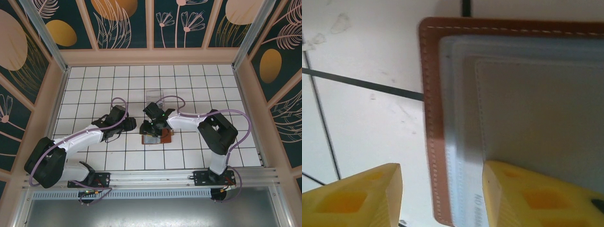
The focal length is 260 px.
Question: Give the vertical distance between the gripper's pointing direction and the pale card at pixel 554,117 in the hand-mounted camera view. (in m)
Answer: up 0.029 metres

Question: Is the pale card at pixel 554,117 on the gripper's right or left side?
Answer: right

